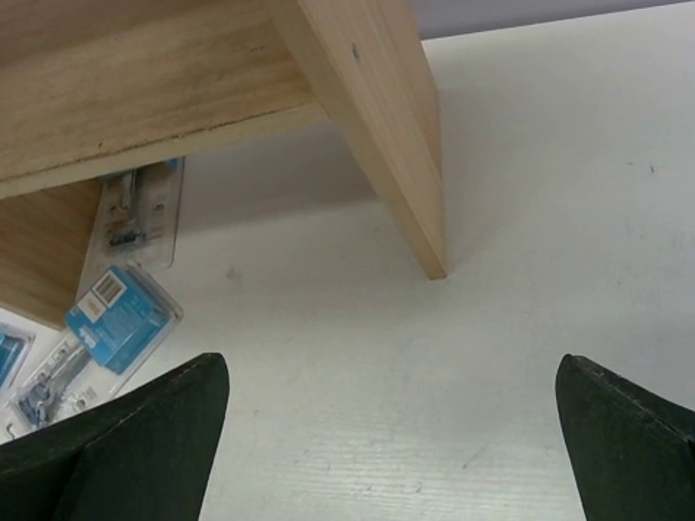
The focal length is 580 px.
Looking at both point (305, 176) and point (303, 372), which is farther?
point (305, 176)

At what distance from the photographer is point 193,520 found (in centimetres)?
12.6

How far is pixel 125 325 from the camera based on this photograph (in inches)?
21.05

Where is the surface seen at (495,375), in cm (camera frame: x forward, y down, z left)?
(41.1, 8.4, -10.8)

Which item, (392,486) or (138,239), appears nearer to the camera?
(392,486)

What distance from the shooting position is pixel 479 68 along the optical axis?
1.783 feet

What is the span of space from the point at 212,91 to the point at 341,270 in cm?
21.5

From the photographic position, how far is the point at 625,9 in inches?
20.18

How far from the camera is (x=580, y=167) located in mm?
460

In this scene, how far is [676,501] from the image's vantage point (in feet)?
0.26

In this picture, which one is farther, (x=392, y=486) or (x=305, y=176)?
(x=305, y=176)

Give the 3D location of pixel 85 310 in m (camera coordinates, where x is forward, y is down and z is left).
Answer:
(0.560, 0.048, 0.246)

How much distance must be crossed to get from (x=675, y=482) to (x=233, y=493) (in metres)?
0.42

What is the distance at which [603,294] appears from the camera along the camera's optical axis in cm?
40.7

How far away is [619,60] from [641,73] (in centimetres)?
2.4

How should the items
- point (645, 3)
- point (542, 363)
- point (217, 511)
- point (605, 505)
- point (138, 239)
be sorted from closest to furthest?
point (605, 505)
point (542, 363)
point (217, 511)
point (645, 3)
point (138, 239)

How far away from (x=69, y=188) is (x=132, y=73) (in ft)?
1.02

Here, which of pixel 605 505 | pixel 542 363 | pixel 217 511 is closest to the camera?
pixel 605 505

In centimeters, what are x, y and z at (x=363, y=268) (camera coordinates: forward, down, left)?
(49.4, 0.7, -1.4)

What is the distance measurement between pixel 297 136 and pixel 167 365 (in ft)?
0.83

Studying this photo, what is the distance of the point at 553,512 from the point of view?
0.36 m

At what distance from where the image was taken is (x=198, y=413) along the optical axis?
0.422 ft

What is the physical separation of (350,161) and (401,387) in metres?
0.23
